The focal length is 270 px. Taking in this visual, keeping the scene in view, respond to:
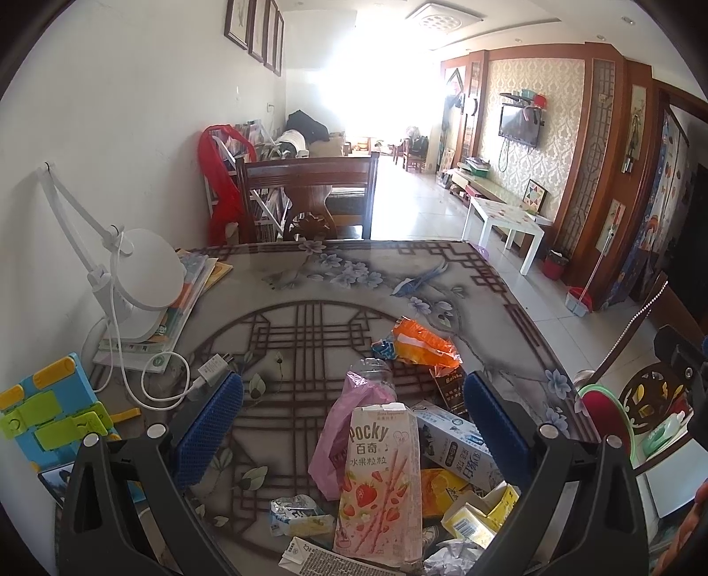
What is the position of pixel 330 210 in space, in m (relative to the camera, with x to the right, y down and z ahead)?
(-0.182, -0.687, 2.052)

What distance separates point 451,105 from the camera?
3641mm

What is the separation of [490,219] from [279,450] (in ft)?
6.778

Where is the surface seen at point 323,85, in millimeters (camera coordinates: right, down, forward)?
(-398, -2751, 2709)

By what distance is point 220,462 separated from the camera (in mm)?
265

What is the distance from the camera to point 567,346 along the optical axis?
1413 mm

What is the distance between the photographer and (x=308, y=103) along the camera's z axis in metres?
2.857

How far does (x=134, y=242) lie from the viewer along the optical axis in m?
0.358

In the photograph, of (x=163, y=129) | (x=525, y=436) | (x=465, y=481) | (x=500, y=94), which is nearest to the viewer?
(x=525, y=436)

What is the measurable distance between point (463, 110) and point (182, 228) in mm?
4428

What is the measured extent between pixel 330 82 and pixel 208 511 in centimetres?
391.9

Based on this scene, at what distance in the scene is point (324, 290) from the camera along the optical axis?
1.758 ft

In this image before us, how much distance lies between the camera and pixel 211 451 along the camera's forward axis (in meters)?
0.075

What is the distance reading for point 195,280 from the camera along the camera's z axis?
19.67 inches

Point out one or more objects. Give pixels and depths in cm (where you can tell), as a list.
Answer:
- red bin (606,416)
- glass-topped table (336,275)
- clear plastic bottle (375,376)
- white desk lamp (141,275): 35.7 cm
- Pocky box (380,483): 20.3 cm
- pink plastic bag (333,441): 23.7 cm

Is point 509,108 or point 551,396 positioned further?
point 509,108

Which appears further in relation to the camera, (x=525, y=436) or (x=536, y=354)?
(x=536, y=354)

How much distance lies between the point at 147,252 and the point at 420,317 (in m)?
0.520
